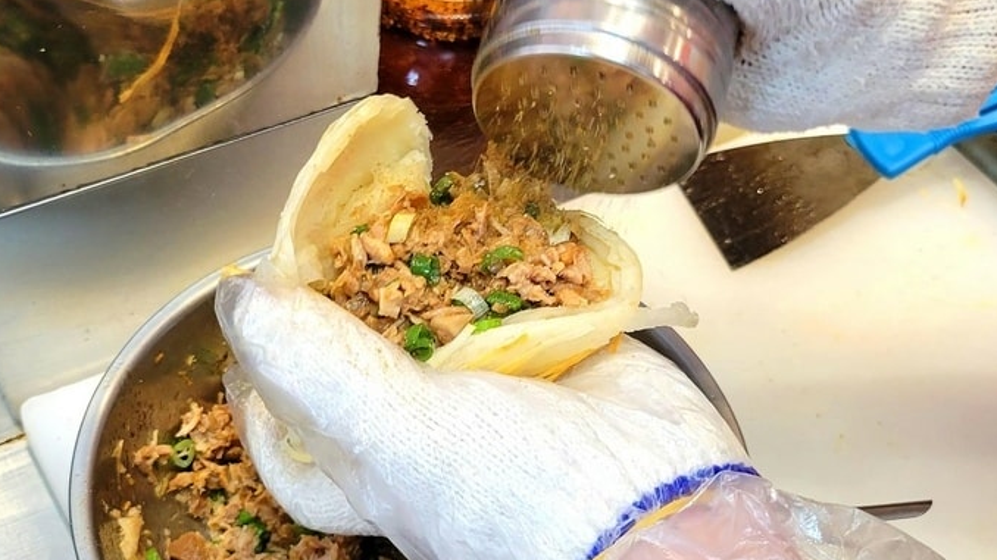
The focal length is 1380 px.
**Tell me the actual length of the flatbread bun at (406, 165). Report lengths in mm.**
155mm.

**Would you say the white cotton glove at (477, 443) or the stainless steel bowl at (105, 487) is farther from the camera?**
The stainless steel bowl.

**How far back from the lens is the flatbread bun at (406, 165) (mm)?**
548mm.

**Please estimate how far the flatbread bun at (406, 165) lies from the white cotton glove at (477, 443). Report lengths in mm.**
150mm.

